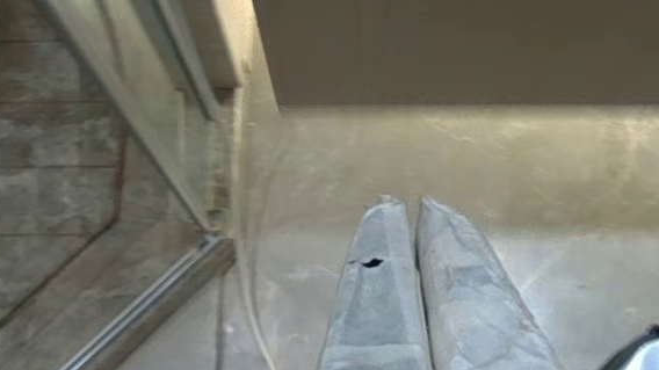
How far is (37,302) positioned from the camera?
0.758 m

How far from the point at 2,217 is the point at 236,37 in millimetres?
307

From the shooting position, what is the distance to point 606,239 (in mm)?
779

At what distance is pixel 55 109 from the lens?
2.749ft

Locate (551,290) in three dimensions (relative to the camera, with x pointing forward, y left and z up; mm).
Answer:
(762, -226, -108)

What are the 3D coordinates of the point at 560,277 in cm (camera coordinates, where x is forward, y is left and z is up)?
(76.6, -23.6, -9.5)

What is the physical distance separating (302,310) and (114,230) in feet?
0.695

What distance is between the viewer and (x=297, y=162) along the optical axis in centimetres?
81.2

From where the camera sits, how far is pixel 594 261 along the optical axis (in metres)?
0.772

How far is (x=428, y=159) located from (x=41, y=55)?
44.3 centimetres

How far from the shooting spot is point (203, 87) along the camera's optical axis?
29.65 inches

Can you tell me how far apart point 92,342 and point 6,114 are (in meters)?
0.272

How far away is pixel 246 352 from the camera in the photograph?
74.6 cm

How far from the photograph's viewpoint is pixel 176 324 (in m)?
0.760

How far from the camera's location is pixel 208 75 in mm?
758

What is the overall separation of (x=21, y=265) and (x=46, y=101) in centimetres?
18.5

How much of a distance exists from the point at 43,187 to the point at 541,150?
1.735ft

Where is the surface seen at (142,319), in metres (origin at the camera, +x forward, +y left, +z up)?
(0.745, 0.186, -0.134)
